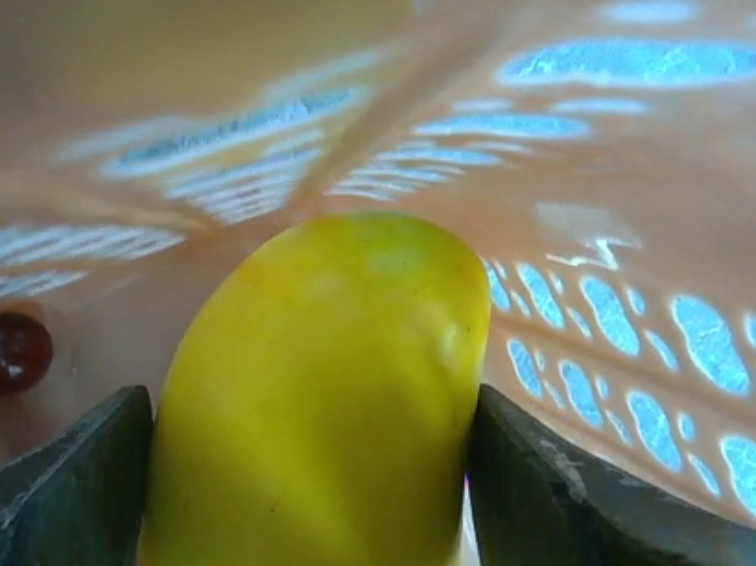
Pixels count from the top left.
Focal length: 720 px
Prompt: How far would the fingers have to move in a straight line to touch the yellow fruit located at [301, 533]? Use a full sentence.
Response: The distance separating the yellow fruit located at [301, 533] from the fingertips is 0.038m.

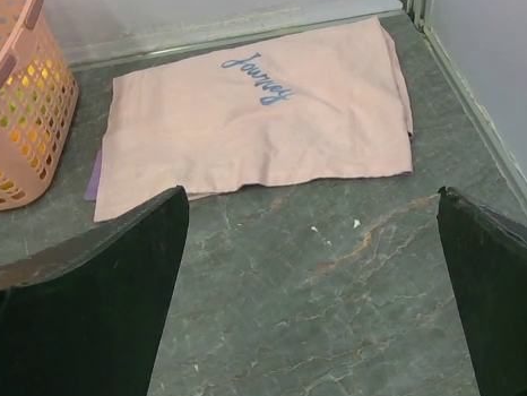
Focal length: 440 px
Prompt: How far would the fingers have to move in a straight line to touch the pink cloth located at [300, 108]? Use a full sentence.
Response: The distance separating the pink cloth located at [300, 108] from the fingertips is 0.446m.

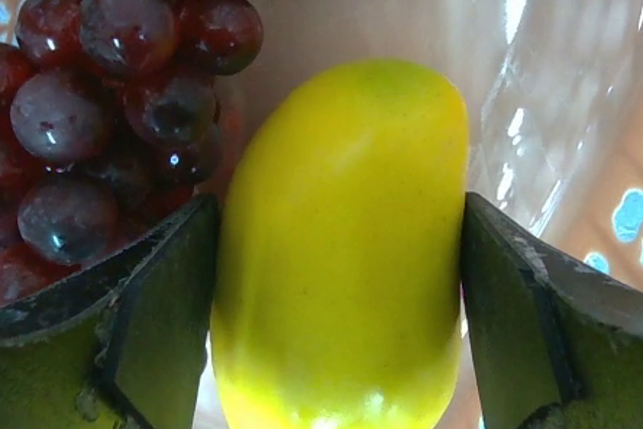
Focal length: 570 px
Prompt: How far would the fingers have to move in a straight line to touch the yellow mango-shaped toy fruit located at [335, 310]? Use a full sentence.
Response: The distance separating the yellow mango-shaped toy fruit located at [335, 310] from the fingertips is 0.040m.

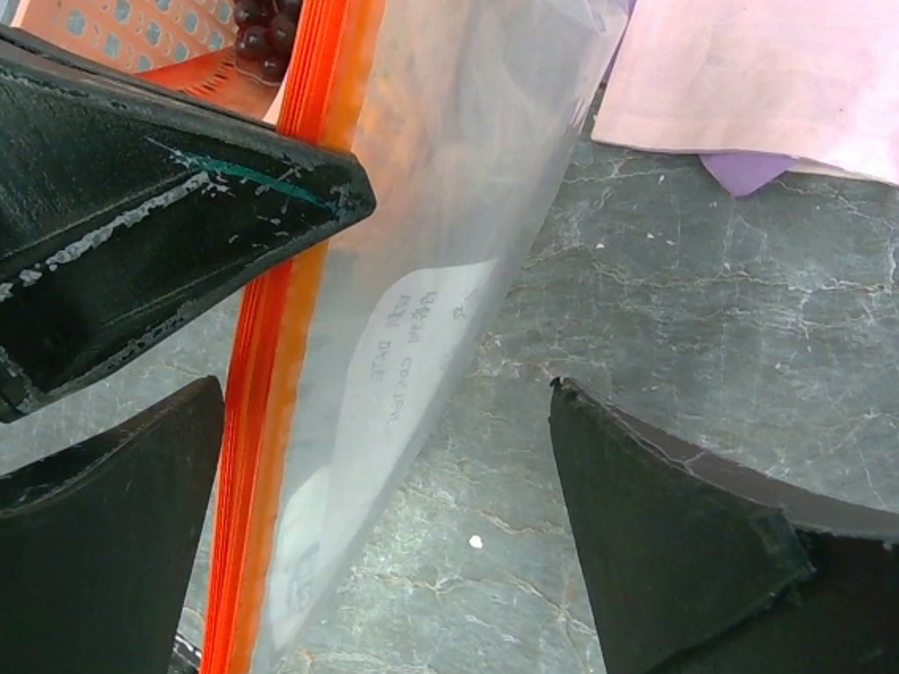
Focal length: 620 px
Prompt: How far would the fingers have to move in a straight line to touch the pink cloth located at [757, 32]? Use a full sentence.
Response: The distance separating the pink cloth located at [757, 32] from the fingertips is 0.304m.

